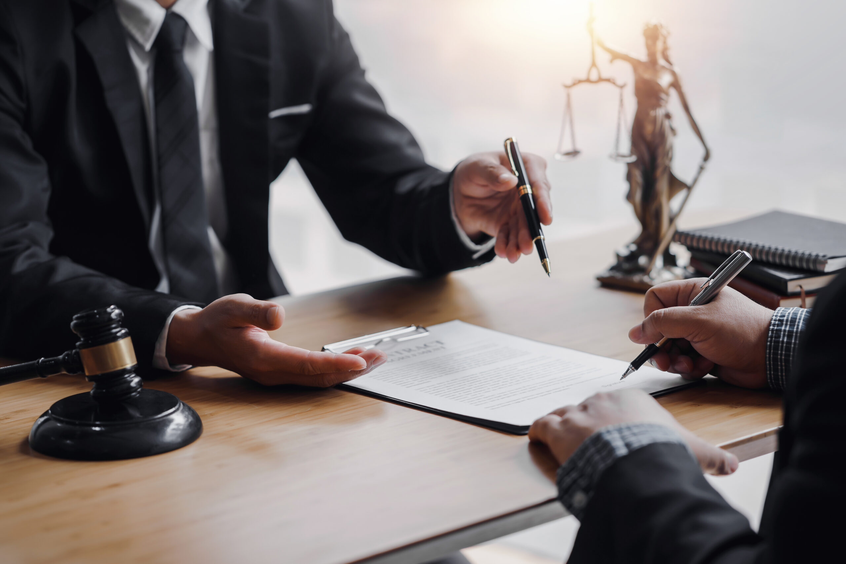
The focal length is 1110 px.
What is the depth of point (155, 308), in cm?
89.6
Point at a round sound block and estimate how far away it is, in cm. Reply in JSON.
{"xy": [114, 426], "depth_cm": 74.7}
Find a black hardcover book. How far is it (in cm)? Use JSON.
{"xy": [773, 275], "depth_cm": 96.7}
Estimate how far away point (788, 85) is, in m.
1.404
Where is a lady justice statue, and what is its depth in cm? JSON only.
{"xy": [653, 168], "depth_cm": 111.8}
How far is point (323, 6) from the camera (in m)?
1.274
